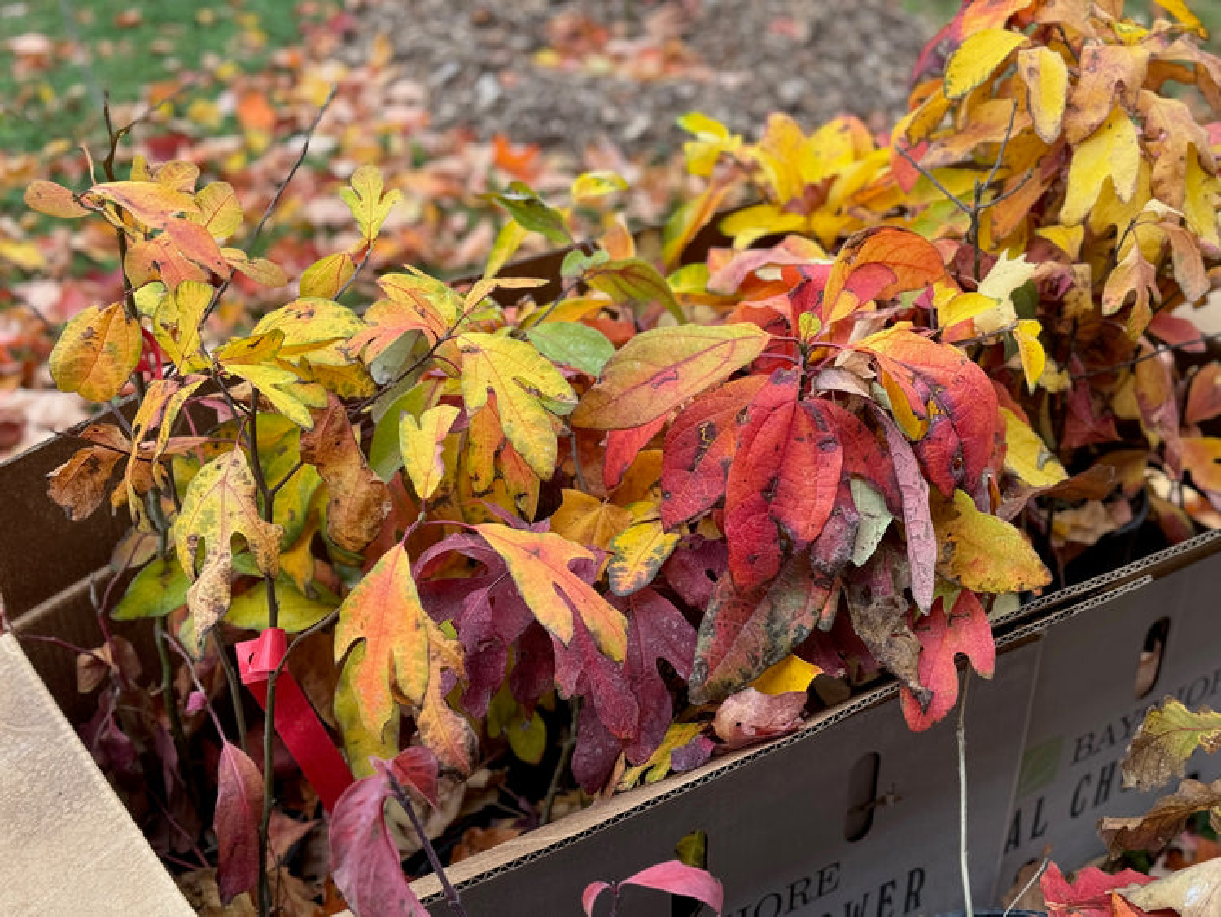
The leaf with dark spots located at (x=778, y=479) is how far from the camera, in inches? Maybe 34.4 in.
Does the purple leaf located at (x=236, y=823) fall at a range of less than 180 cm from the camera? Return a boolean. true
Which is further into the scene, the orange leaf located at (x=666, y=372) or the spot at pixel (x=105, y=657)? The spot at pixel (x=105, y=657) is further.
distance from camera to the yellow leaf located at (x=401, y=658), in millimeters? I'd say 818 mm.
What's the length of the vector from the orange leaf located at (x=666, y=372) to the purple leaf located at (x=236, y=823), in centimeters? Roughly 32.3 cm.
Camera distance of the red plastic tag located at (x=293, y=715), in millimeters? 938 mm.
